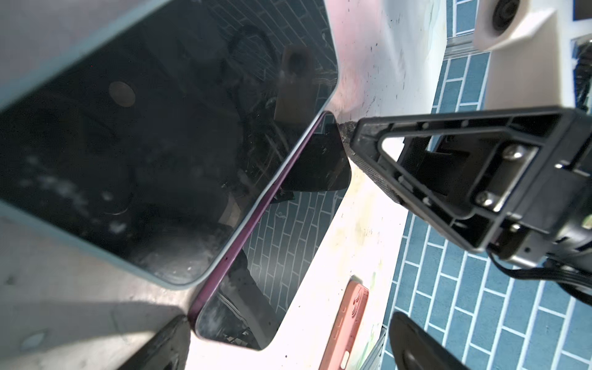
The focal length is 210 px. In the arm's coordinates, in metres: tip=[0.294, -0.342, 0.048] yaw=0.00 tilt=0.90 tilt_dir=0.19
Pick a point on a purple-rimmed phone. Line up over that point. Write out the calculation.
Purple-rimmed phone: at (288, 240)
Spot straight below the gripper: (239, 289)
Gap right in the image ≈ 0.039 m
Gap up in the image ≈ 0.012 m
Image right, in the arm's axes = (cos(yaw), sin(yaw)) = (cos(0.00), sin(0.00)) = (1.000, 0.000)
Image up, in the arm's axes = (-sin(yaw), cos(yaw)) = (0.000, 1.000)
Move = gap right × image right + gap up × image up = 0.039 × (1.000, 0.000) + 0.012 × (0.000, 1.000) = (0.039, 0.012) m
Target = tip + move = (0.294, -0.342) + (0.039, 0.012) = (0.333, -0.330) m
Length of the move = √(0.039² + 0.012²) = 0.041 m
Lined up already (within 0.02 m)? 0.041 ≥ 0.02, so no
